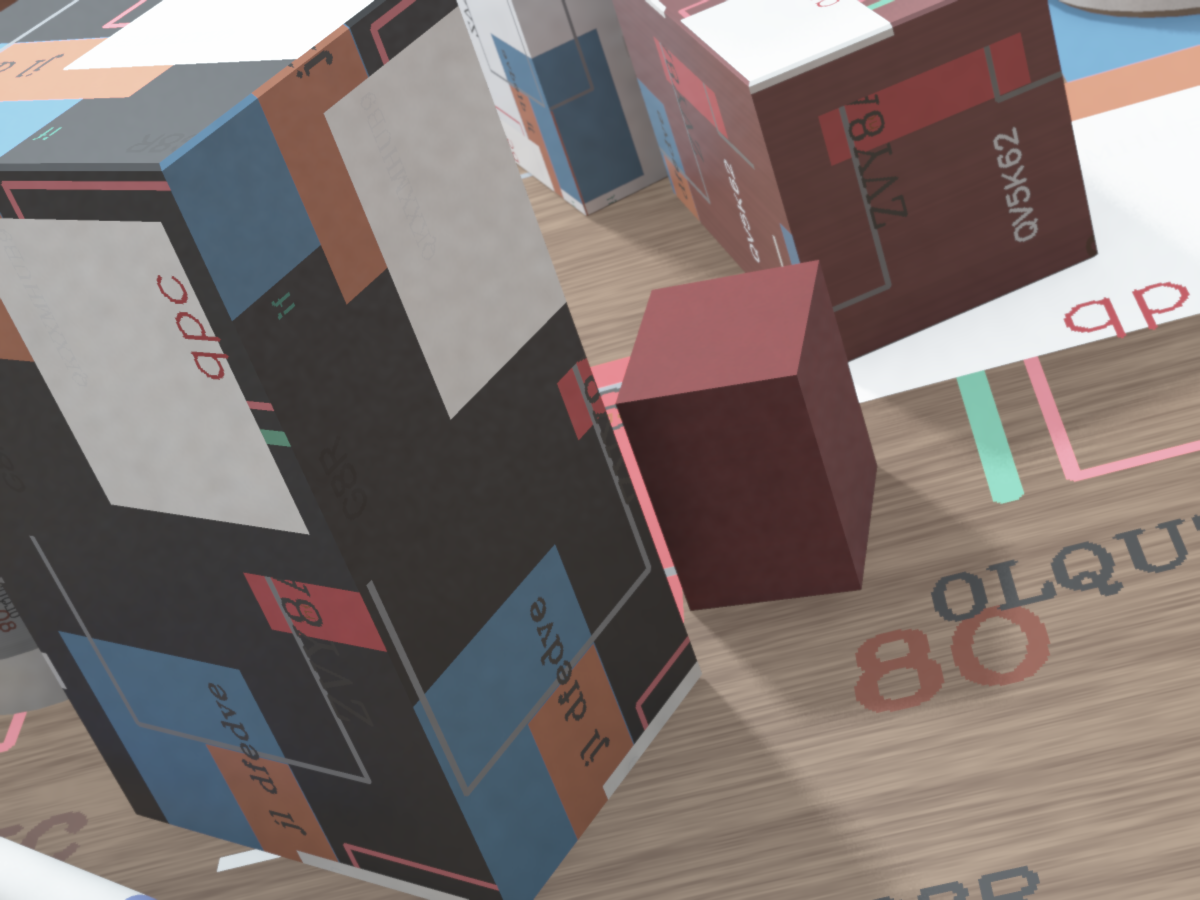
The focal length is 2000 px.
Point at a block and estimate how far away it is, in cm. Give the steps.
Pixel: (751, 437)
Edges: (702, 281), (792, 598)
Size in pixels = √((792 - 702)² + (598 - 281)²) = 330 px
Physical size ≈ 6.5 cm
Depth = focal length × physical size / size in pixels = 2000 × 6.5 / 330 = 39.4 cm
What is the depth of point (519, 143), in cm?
59.2
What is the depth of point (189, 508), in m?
0.313
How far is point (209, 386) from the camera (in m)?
0.289
